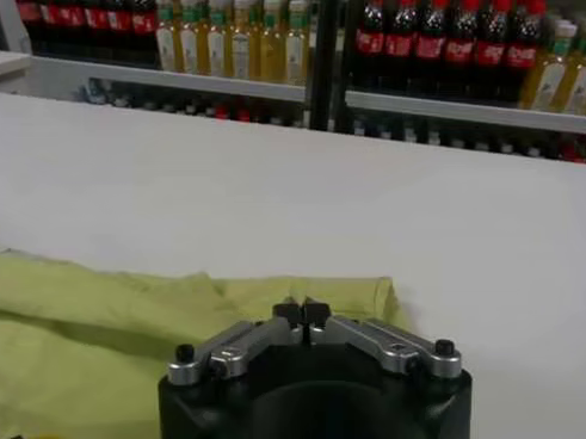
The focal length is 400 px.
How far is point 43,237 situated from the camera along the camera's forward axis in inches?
13.80

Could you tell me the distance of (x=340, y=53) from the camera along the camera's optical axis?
92.0 cm

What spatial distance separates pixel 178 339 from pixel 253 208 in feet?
0.584

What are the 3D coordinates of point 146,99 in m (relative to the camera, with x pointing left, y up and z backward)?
(0.505, 0.411, -1.359)

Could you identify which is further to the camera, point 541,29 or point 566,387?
point 541,29

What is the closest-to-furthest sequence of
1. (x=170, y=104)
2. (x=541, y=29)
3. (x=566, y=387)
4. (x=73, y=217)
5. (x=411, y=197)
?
(x=566, y=387) → (x=73, y=217) → (x=411, y=197) → (x=541, y=29) → (x=170, y=104)

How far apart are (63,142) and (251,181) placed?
26.9cm

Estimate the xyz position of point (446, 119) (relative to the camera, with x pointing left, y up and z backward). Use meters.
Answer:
(-0.477, 0.309, -1.231)

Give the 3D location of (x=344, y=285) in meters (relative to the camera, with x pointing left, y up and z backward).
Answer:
(-0.039, -0.051, -0.305)

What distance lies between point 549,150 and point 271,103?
32.98 inches

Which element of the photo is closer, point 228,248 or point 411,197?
point 228,248

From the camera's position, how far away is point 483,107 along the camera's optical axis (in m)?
0.973

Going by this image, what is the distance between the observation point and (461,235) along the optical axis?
1.283ft

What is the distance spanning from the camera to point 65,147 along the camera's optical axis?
50.6 cm

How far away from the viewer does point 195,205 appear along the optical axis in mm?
410

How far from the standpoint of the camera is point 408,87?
3.377 feet

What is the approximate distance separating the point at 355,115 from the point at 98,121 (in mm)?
837

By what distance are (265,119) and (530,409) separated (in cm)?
112.5

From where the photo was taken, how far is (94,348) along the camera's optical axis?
0.253 m

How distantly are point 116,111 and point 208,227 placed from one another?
1.176 feet

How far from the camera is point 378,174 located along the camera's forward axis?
48.9 cm

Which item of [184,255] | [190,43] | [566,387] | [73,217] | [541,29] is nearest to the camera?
[566,387]
